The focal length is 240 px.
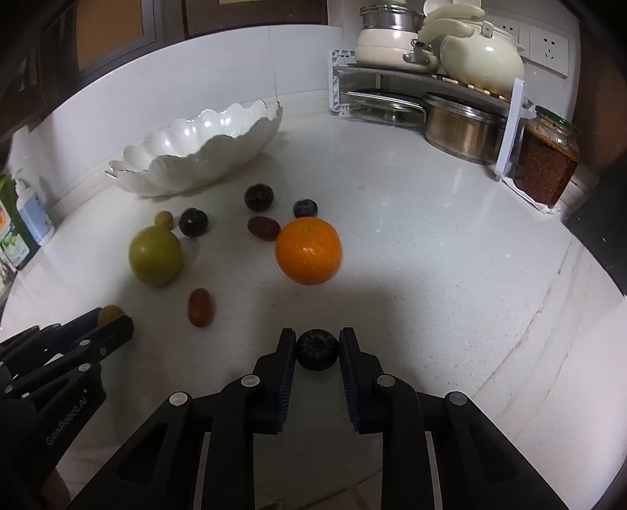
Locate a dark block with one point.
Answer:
(600, 235)

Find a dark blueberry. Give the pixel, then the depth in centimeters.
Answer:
(318, 350), 11.3 centimeters

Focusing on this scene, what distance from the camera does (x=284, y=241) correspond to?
15.4cm

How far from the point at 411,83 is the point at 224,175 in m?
0.555

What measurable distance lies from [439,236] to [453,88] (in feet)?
0.846

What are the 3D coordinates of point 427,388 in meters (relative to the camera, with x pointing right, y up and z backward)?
(0.062, -0.066, -0.113)

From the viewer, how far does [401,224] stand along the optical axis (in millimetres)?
205

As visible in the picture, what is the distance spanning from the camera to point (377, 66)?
12.48 inches

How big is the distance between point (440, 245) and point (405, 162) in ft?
0.568

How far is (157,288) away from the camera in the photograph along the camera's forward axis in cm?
16.9

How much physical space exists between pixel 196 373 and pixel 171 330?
0.041 m

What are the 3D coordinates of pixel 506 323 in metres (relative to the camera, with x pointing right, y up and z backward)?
(0.138, -0.039, -0.133)

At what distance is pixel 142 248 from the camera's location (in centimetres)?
14.6

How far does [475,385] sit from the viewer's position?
0.109m

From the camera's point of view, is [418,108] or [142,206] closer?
[142,206]

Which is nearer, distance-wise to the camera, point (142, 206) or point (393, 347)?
point (393, 347)

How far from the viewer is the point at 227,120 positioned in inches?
14.68

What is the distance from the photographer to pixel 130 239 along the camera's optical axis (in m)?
0.217

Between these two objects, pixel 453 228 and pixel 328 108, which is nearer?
pixel 453 228
